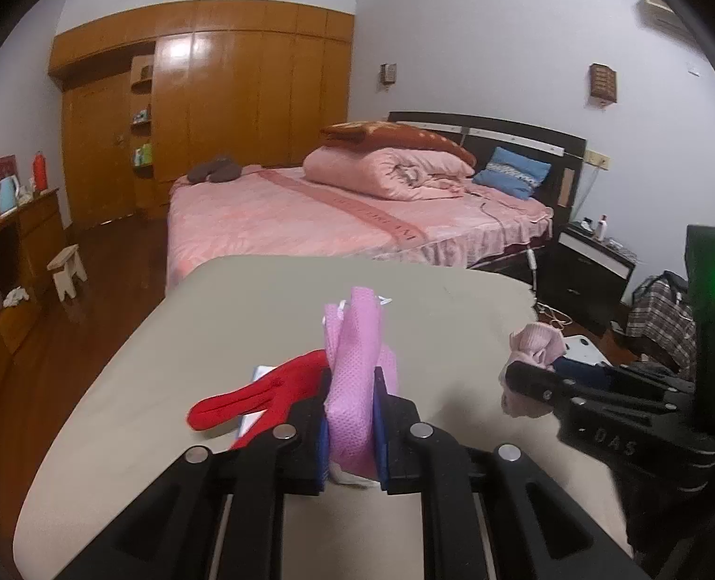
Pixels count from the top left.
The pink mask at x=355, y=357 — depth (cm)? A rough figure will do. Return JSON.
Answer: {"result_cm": 11}
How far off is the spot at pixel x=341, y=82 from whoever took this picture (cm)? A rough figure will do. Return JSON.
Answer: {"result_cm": 285}
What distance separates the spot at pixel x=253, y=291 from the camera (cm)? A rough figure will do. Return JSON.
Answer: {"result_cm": 39}
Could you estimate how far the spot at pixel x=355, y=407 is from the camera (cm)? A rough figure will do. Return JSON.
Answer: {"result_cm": 9}
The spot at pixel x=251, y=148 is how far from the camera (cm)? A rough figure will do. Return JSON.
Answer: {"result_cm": 273}
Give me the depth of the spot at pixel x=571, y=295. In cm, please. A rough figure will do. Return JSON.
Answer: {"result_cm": 128}
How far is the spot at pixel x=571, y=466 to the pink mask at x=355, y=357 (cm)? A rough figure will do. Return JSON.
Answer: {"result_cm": 25}
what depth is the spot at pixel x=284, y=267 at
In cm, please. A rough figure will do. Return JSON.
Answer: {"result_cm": 45}
